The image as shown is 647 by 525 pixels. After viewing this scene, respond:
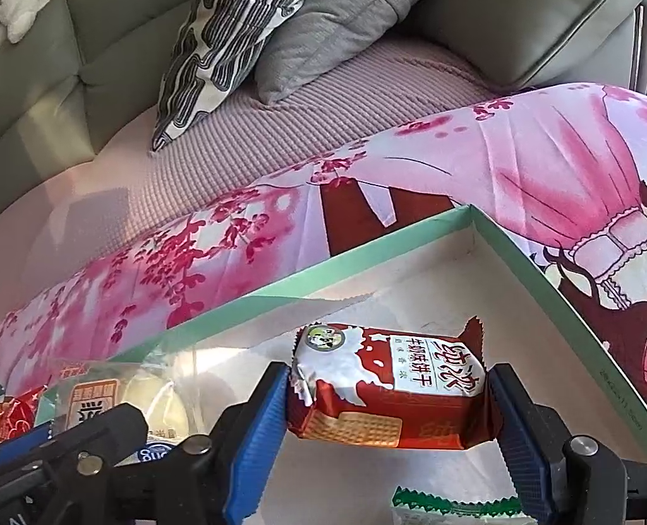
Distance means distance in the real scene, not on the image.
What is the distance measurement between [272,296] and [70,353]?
0.207 meters

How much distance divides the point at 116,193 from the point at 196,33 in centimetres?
21.2

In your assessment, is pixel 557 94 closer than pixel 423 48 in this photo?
Yes

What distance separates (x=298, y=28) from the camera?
388 millimetres

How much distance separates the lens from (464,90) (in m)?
0.354

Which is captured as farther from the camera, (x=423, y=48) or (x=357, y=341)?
(x=423, y=48)

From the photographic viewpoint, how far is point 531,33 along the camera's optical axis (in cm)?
29.3

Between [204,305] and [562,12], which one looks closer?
[204,305]

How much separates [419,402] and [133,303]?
0.791ft

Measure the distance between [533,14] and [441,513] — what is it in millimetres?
414

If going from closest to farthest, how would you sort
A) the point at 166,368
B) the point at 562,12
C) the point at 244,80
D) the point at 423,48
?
the point at 166,368, the point at 562,12, the point at 423,48, the point at 244,80

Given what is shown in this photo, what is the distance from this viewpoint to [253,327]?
197 millimetres

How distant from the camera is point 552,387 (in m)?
0.127

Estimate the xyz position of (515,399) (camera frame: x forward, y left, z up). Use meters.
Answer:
(0.088, -0.049, -0.036)

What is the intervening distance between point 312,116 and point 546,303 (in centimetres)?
30.9

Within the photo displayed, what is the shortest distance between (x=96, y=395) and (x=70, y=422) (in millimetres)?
20

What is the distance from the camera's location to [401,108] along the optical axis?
35.4cm

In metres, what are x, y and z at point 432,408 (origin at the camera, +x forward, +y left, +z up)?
(0.104, -0.030, -0.042)

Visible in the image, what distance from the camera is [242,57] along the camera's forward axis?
1.334 feet

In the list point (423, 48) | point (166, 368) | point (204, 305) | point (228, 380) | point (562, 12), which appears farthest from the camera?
point (423, 48)

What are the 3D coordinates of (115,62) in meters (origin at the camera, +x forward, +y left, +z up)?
(0.758, 0.524, 0.475)

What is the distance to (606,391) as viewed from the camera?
107 mm

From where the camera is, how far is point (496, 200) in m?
0.215
